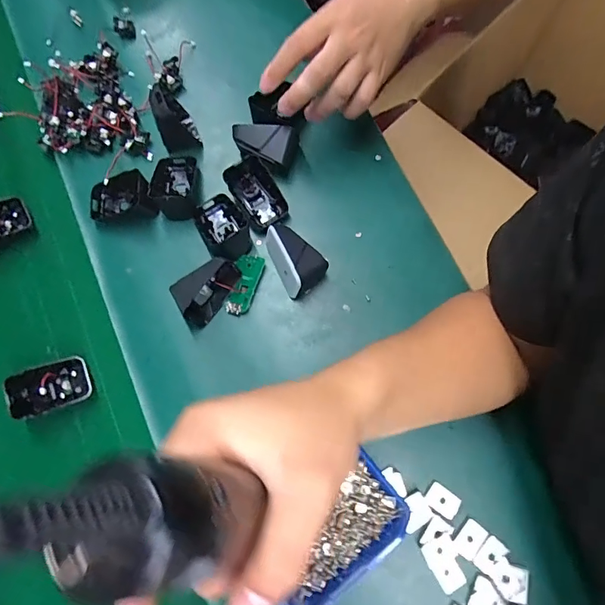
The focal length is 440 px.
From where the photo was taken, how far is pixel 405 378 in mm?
257

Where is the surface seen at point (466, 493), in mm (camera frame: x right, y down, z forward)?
(147, 171, 390)

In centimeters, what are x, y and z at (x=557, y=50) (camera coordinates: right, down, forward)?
(56.5, -55.9, 96.4)

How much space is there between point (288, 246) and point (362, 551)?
26.8 centimetres

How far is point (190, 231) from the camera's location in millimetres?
458

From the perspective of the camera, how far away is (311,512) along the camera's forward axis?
0.17m

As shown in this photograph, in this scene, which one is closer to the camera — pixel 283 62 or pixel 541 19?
pixel 283 62

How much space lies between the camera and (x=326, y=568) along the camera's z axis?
344 mm

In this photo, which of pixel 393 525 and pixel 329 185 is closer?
pixel 393 525

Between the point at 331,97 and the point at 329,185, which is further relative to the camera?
the point at 329,185

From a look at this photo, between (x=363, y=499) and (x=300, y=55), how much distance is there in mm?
396

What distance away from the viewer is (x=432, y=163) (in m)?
0.63

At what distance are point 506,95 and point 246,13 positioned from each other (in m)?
0.73

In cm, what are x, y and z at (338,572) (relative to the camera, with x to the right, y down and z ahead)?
(2.8, 21.2, 34.2)

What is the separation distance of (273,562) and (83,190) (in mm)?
442

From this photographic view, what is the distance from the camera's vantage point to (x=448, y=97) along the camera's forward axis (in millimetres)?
1058

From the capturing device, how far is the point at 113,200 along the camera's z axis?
46.7 cm

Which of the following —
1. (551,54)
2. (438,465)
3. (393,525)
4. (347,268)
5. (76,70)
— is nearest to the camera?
(393,525)

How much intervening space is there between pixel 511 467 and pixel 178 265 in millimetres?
376

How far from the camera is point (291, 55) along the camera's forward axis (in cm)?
40.1

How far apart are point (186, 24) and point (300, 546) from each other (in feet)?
1.85

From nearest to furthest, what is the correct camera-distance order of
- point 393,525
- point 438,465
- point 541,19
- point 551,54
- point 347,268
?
1. point 393,525
2. point 438,465
3. point 347,268
4. point 541,19
5. point 551,54

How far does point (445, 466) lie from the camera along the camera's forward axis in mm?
397
